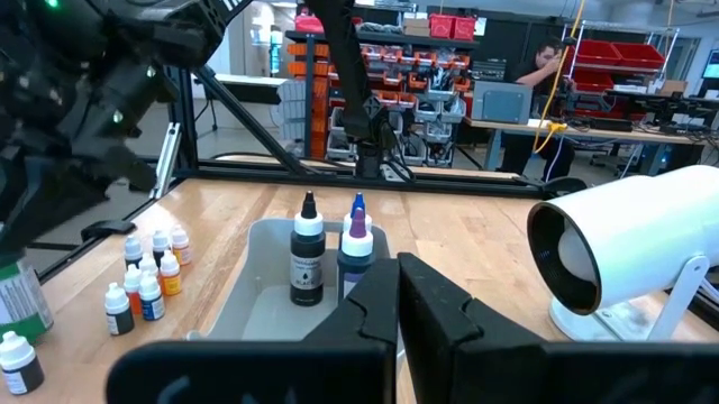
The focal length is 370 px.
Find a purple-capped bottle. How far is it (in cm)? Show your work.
Pixel: (355, 257)
Edge pixels: (338, 253), (372, 255)
Span in pixels = sqrt((372 - 338)^2 + (255 - 253)^2) = 34 px
Actual span ≈ 2.9 cm
Depth = focal length * actual span / span in pixels = 370 * 2.9 / 34 = 31.6 cm
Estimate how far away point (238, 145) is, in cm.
346.8
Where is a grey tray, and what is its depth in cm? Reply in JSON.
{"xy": [261, 318], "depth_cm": 35.4}
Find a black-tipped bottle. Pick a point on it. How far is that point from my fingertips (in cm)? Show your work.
Where the fingertips would meet: pixel (397, 268), depth ≈ 10.9 cm
Black-tipped bottle: pixel (308, 235), depth ≈ 34.6 cm
Ahead = object depth - fingertip depth = 34.6 - 10.9 = 23.7 cm
Right of the fingertips ≈ -6.0 cm
Down from the fingertips ≈ 0.9 cm
Straight-line distance = sqrt(ahead^2 + right^2 + down^2) = sqrt(23.7^2 + (-6.0)^2 + 0.9^2) = 24.5 cm
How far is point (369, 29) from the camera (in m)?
2.09
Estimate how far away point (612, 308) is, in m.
0.39
